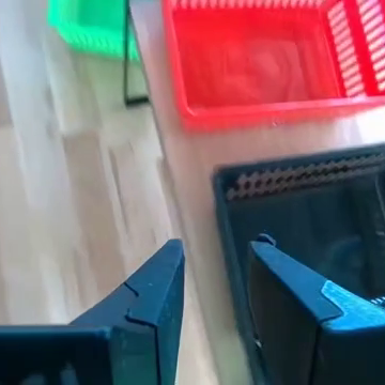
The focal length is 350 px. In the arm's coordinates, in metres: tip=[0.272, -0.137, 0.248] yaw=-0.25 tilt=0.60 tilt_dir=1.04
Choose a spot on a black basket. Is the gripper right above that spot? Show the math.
Black basket: pixel (339, 236)
Spot straight below the gripper: (148, 262)
Offset right in the image ~ 0.124 m
Offset up in the image ~ 0.018 m
Image right, in the arm's axes = (cos(yaw), sin(yaw)) = (cos(-0.25), sin(-0.25)) = (0.969, -0.247)
Image up, in the arm's axes = (-sin(yaw), cos(yaw)) = (0.247, 0.969)
Move = offset right * image right + offset up * image up = 0.124 * (0.969, -0.247) + 0.018 * (0.247, 0.969) = (0.125, -0.013) m
Goal = tip + move = (0.272, -0.137) + (0.125, -0.013) = (0.397, -0.150) m
Distance to move = sqrt(0.125**2 + (-0.013)**2) = 0.126 m
Lined up (within 0.02 m)? 0.126 >= 0.02, so no
